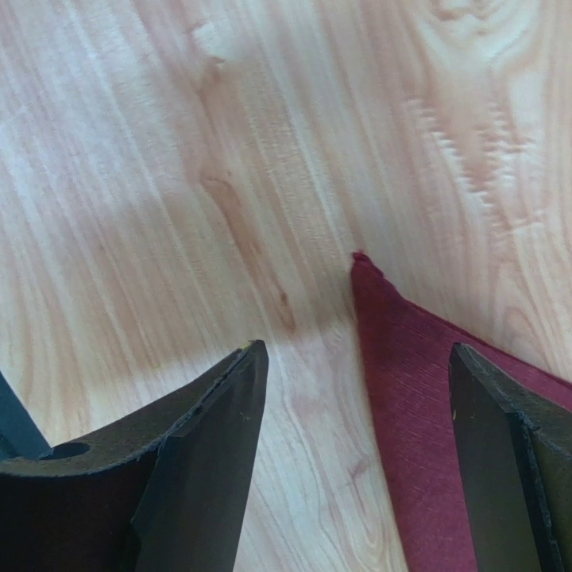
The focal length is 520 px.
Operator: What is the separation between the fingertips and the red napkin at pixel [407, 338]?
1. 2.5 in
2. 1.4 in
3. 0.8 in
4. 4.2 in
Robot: 2. 1.4 in
